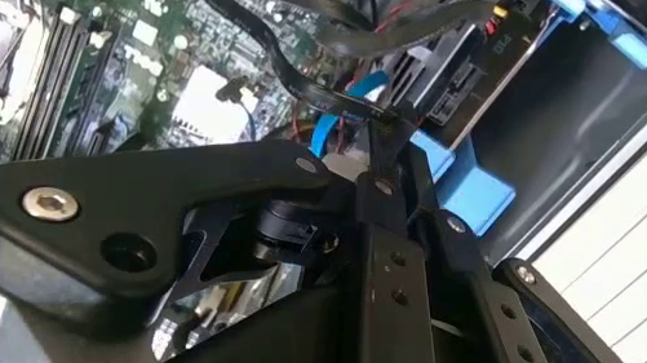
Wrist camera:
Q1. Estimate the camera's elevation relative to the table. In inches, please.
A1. 13.1

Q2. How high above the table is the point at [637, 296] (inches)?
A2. 0.0

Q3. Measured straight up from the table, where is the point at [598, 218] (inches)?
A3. 0.0

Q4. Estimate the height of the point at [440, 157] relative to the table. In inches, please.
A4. 5.9

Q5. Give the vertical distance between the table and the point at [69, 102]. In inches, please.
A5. 1.2

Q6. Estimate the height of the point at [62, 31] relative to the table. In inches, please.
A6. 0.9

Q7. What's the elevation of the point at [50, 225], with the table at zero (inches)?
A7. 11.0

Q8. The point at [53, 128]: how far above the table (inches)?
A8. 1.2

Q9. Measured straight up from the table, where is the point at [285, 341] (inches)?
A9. 11.0

